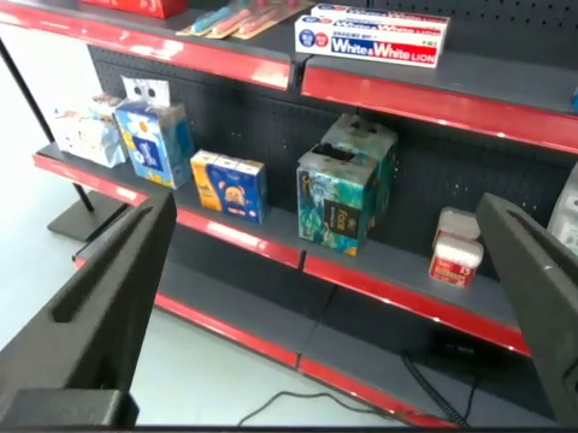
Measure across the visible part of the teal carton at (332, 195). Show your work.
Actual size ≈ 19.4 cm
Endpoints: (321, 245), (343, 151)
Size in pixels = √((343 - 321)² + (245 - 151)²) = 97 px
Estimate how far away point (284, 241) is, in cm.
82.4
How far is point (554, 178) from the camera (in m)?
0.753
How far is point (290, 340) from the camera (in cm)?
103.4
